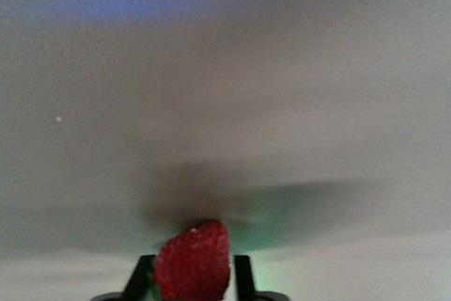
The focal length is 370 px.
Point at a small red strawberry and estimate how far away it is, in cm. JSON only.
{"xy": [193, 264], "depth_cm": 13.0}
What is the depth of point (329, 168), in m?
0.115
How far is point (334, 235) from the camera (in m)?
0.150
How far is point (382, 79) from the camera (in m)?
0.088
